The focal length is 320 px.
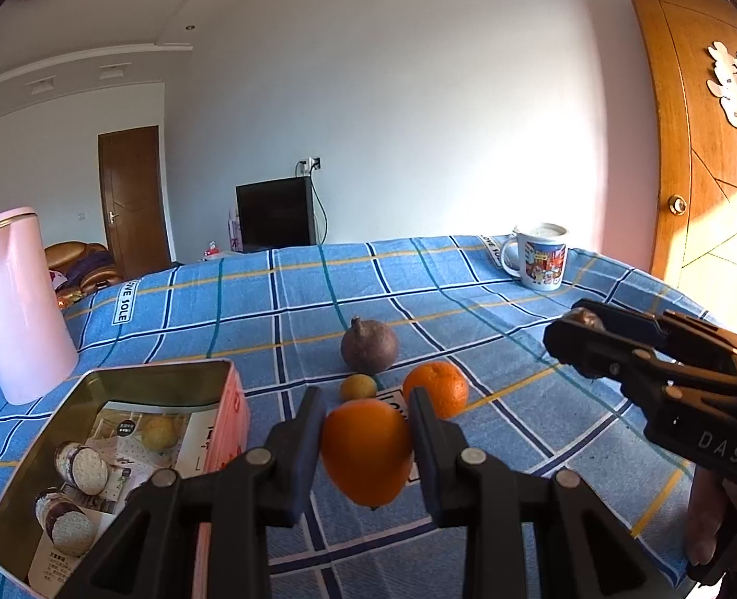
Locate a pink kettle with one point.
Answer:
(18, 303)

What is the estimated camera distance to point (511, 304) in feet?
1.341

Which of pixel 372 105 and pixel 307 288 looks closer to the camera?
pixel 307 288

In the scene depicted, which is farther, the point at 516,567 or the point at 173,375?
the point at 173,375

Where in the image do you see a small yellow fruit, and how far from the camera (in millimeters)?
[358,388], 230 millimeters

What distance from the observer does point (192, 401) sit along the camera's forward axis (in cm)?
22.3

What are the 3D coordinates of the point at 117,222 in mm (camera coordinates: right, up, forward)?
(-3202, 1033, 3088)

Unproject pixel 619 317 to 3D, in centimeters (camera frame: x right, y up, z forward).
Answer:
(13.3, -0.8, 13.1)

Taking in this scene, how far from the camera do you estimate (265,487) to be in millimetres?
67

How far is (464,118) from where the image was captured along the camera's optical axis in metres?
1.124

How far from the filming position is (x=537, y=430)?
0.193 metres

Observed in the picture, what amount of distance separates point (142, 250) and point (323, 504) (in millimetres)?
4522

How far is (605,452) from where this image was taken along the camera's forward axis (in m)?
0.158

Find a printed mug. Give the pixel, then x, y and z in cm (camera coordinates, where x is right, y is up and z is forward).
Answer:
[540, 256], at (26.6, 6.9, 44.2)

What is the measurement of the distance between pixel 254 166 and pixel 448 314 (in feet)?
7.196

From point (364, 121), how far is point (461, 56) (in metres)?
0.593

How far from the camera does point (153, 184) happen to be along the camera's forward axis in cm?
337.2

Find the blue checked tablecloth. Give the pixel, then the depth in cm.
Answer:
(323, 292), 43.0 cm

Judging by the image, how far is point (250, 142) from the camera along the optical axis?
2063 millimetres

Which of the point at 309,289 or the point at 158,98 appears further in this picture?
the point at 158,98

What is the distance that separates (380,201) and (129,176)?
12.040 ft

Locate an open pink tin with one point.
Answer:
(114, 381)

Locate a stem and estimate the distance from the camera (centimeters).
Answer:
(357, 324), 25.6 centimeters
